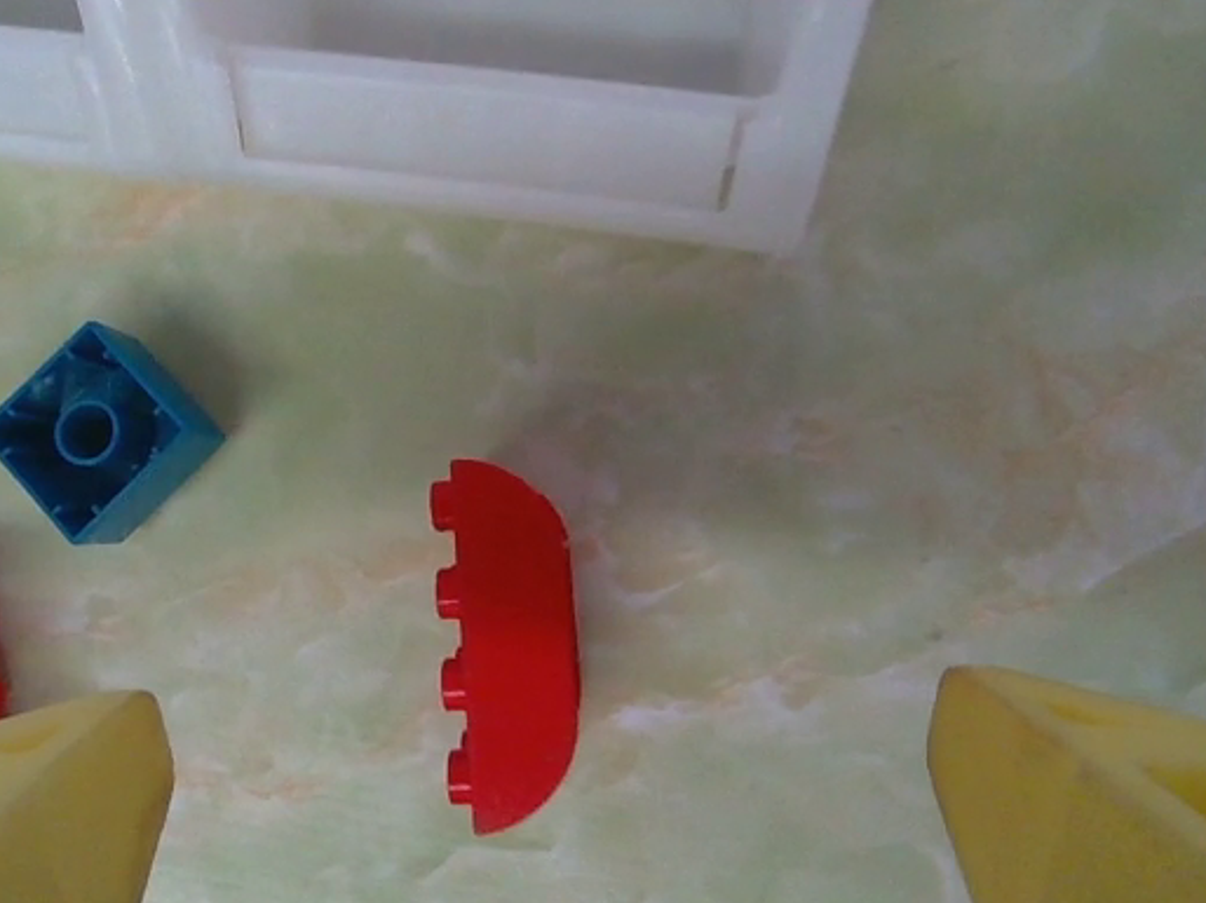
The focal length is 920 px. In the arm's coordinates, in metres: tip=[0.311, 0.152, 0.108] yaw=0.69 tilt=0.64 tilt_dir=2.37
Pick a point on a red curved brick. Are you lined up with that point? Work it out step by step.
Red curved brick: pixel (510, 648)
Going straight down, the gripper lands at: (578, 652)
Offset right in the picture ~ -0.012 m
Offset up in the picture ~ 0.001 m
Picture right, in the arm's axes = (cos(yaw), sin(yaw)) = (cos(0.69), sin(0.69)) = (0.771, 0.637)
Picture up, in the arm's axes = (-sin(yaw), cos(yaw)) = (-0.637, 0.771)
Move = offset right * picture right + offset up * picture up = -0.012 * (0.771, 0.637) + 0.001 * (-0.637, 0.771) = (-0.010, -0.007) m
Goal = tip + move = (0.311, 0.152) + (-0.010, -0.007) = (0.301, 0.145) m
Distance to move = sqrt((-0.010)**2 + (-0.007)**2) = 0.012 m
Lined up (within 0.02 m)? 0.012 < 0.02, so yes
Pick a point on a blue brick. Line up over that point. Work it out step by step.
Blue brick: pixel (99, 432)
Going straight down, the gripper lands at: (578, 652)
Offset right in the picture ~ -0.098 m
Offset up in the picture ~ 0.043 m
Picture right, in the arm's axes = (cos(yaw), sin(yaw)) = (cos(0.69), sin(0.69)) = (0.771, 0.637)
Picture up, in the arm's axes = (-sin(yaw), cos(yaw)) = (-0.637, 0.771)
Move = offset right * picture right + offset up * picture up = -0.098 * (0.771, 0.637) + 0.043 * (-0.637, 0.771) = (-0.103, -0.029) m
Goal = tip + move = (0.311, 0.152) + (-0.103, -0.029) = (0.208, 0.123) m
Distance to move = sqrt((-0.103)**2 + (-0.029)**2) = 0.107 m
Lined up already (within 0.02 m)? 0.107 >= 0.02, so no
